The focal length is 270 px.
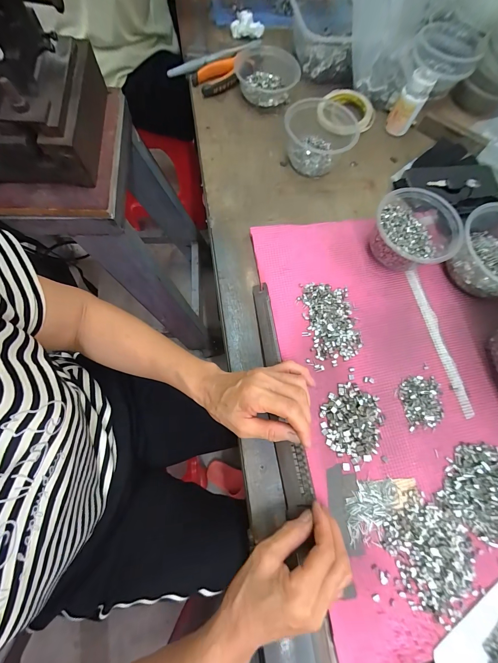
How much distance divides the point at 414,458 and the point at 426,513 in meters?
0.057

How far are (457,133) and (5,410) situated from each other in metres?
0.752

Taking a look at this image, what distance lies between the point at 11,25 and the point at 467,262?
2.207ft

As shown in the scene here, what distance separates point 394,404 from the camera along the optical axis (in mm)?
341

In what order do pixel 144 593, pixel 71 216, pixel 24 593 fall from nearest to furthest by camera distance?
pixel 24 593, pixel 144 593, pixel 71 216

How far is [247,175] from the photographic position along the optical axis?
43.7cm

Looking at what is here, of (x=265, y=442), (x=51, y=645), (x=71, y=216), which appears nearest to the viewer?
(x=265, y=442)

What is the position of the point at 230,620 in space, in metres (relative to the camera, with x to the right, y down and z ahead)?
(-0.016, 0.248, 0.230)

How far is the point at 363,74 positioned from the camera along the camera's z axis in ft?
1.593

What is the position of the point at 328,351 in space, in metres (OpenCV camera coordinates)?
(0.105, 0.026, 0.354)

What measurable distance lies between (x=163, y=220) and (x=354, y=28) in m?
0.629

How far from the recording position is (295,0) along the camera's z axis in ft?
1.881

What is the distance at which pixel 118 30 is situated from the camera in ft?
1.972

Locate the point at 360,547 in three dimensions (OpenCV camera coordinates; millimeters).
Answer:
(121, 235, 291)

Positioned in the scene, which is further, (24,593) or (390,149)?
(390,149)

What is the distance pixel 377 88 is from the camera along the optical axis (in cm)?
49.0

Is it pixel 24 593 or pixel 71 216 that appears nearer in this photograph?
pixel 24 593

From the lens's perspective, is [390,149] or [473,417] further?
[390,149]

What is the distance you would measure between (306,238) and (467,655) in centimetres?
50.0

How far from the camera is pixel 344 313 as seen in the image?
0.373 meters

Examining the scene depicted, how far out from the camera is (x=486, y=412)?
34.7 centimetres

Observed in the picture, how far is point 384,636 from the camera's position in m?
0.269

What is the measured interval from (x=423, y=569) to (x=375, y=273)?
0.360m
